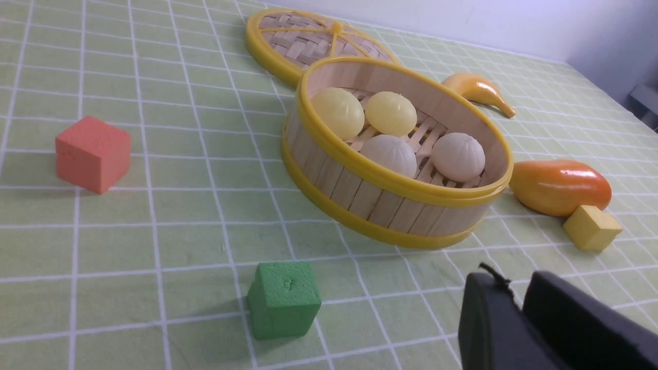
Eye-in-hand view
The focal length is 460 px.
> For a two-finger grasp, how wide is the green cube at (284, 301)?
It's about 4.7 centimetres across.
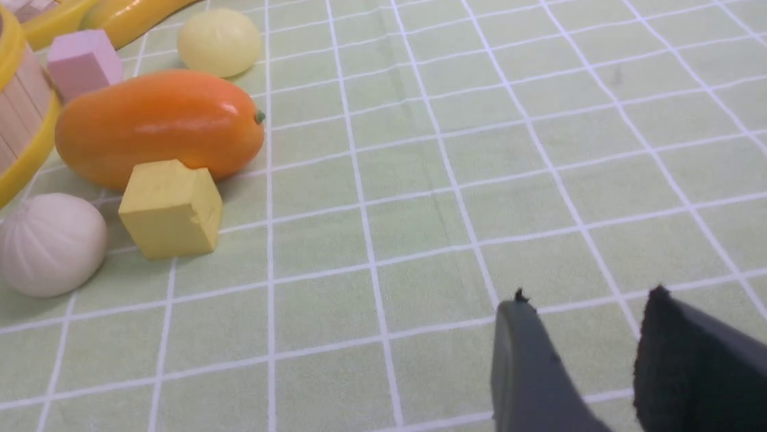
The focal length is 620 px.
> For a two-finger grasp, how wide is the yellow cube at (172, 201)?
It's about 5.3 centimetres across.
